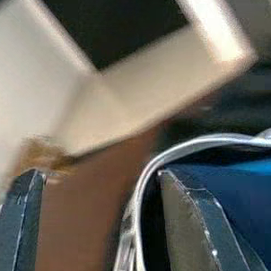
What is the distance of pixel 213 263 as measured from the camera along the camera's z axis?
74 mm

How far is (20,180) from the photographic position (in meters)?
0.10

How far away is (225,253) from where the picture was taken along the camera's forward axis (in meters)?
0.07

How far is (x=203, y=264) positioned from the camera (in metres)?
0.08

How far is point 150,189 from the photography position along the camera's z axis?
116 mm

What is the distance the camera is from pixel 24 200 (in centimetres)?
8.3

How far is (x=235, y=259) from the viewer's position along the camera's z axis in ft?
0.24

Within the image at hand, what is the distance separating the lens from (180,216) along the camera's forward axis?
9.2 cm

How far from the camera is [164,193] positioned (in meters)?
0.10
